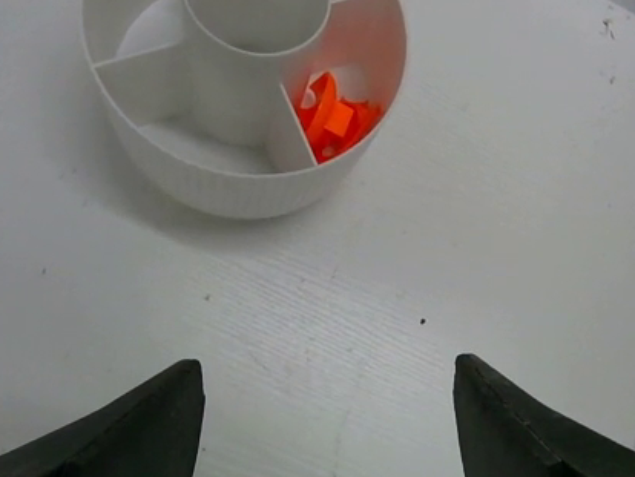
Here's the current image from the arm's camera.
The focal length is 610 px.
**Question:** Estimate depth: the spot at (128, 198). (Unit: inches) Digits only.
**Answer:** 13.8

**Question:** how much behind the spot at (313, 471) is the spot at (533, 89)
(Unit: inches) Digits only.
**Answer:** 3.5

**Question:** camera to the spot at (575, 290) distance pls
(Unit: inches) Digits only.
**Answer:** 15.3

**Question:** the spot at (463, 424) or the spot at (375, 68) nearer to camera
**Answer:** spot at (463, 424)

